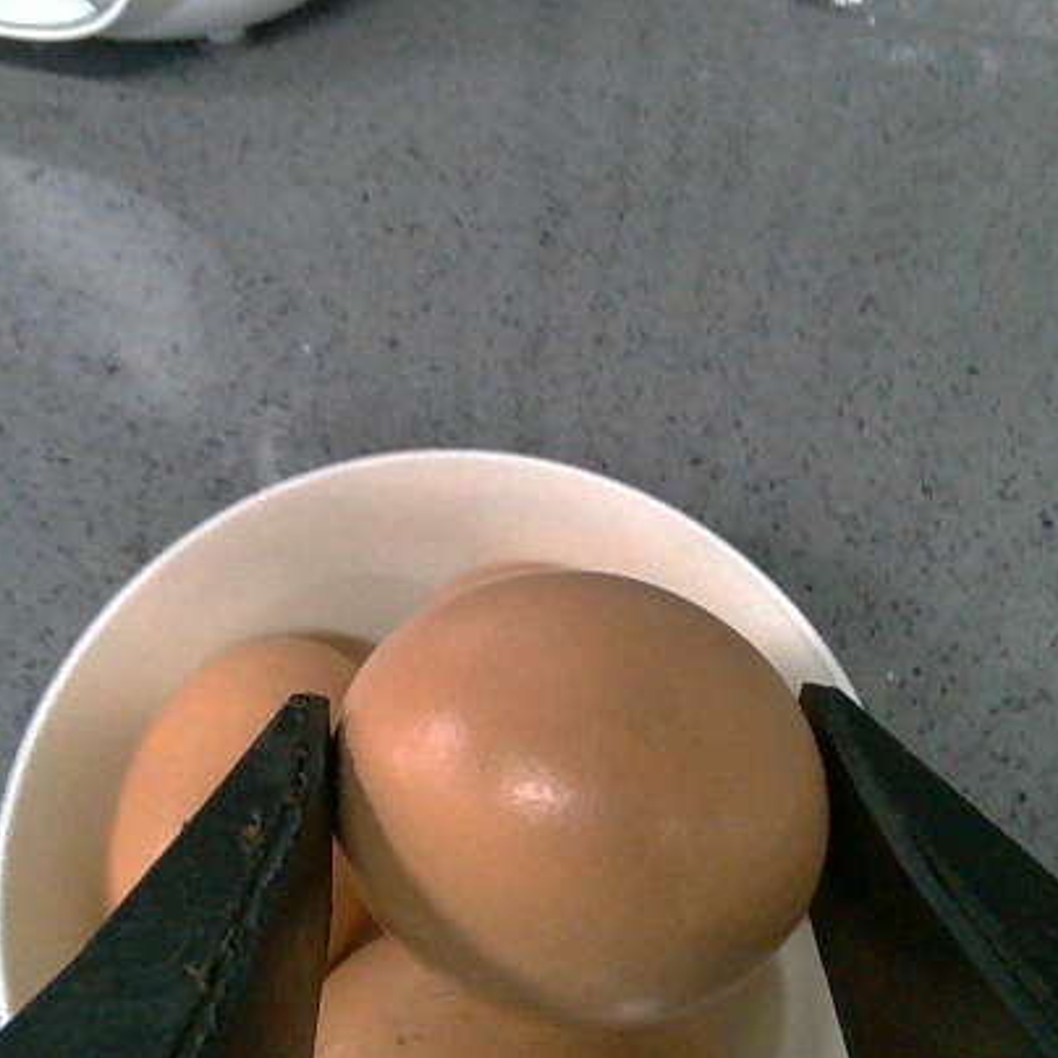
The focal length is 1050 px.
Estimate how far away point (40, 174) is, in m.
0.293
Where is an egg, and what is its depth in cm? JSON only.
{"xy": [587, 794], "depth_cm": 8.0}
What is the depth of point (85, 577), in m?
0.212
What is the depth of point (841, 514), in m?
0.218
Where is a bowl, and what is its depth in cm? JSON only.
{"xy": [336, 551], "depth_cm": 16.9}
